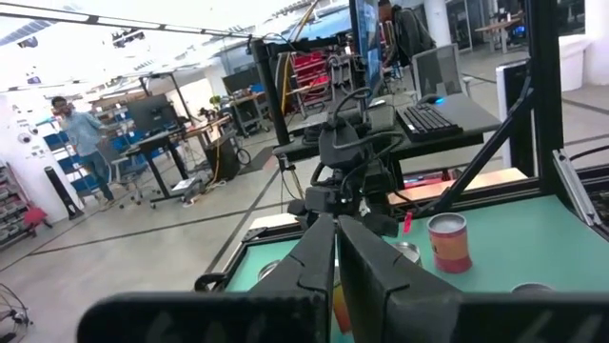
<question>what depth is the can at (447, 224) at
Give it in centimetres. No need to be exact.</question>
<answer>54 centimetres</answer>
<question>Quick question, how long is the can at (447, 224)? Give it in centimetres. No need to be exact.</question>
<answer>10 centimetres</answer>
